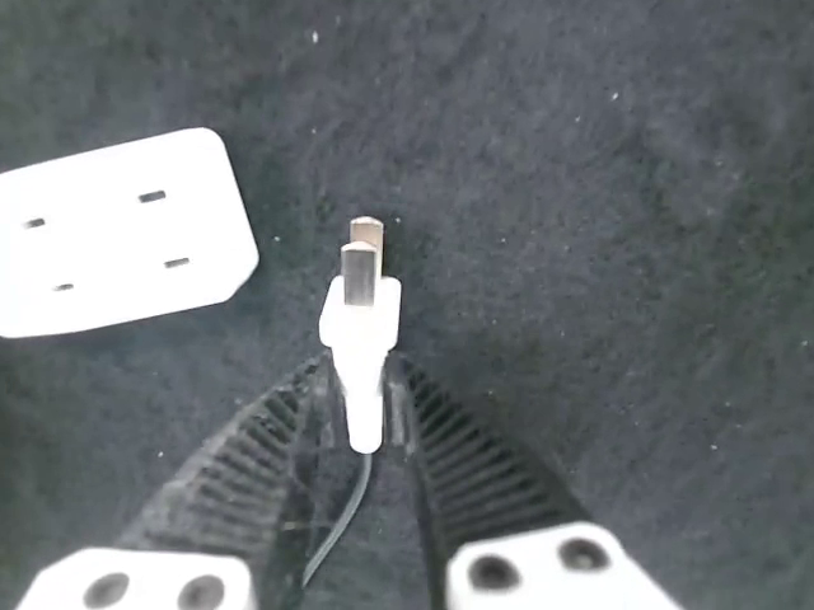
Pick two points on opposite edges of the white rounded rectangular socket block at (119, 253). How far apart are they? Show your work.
True size ≈ 3.0 cm
Edge pixels: (97, 150), (134, 319)
Size in pixels = √((134 − 97)² + (319 − 150)²) = 173 px
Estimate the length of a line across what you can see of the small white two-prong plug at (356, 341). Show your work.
True size ≈ 4.1 cm
Edge pixels: (346, 411), (375, 220)
Size in pixels = √((375 − 346)² + (411 − 220)²) = 193 px
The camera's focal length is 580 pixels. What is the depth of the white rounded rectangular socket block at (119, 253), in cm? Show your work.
Distance = focal length × true size ÷ size in pixels = 580 × 3.0 ÷ 173 = 10.1 cm
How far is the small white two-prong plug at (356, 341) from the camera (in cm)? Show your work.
Distance = focal length × true size ÷ size in pixels = 580 × 4.1 ÷ 193 = 12.3 cm
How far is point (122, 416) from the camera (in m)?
0.133
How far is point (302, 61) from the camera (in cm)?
10.9
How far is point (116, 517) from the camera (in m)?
0.142
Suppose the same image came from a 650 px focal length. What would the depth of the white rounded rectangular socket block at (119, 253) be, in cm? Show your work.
Distance = focal length × true size ÷ size in pixels = 650 × 3.0 ÷ 173 = 11.3 cm
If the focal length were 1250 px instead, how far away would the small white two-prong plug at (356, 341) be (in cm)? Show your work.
Distance = focal length × true size ÷ size in pixels = 1250 × 4.1 ÷ 193 = 26.6 cm
